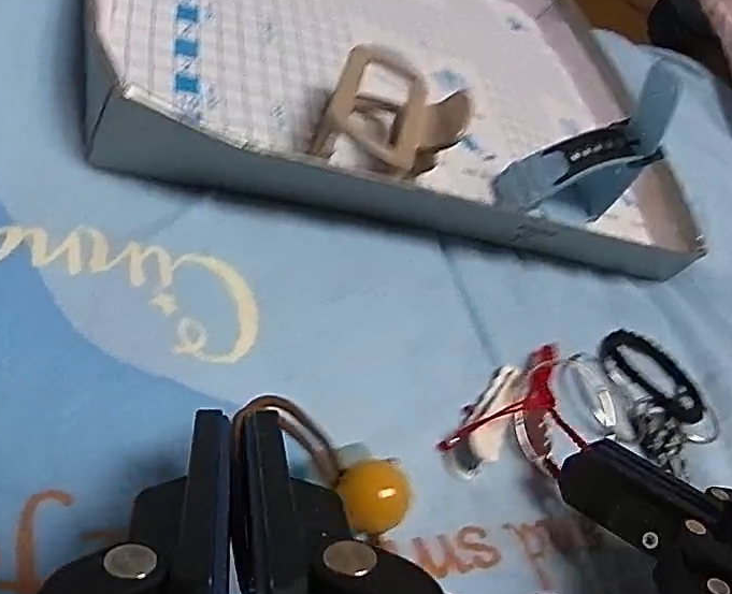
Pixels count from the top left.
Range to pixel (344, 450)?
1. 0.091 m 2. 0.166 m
2.
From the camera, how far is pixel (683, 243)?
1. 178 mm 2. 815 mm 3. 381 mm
3.
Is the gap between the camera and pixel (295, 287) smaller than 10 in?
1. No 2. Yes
2.
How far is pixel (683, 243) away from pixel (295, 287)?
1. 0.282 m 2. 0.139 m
1.
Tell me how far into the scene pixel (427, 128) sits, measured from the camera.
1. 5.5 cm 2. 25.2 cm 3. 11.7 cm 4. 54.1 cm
2.
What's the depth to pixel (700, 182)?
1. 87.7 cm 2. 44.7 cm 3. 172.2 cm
2.
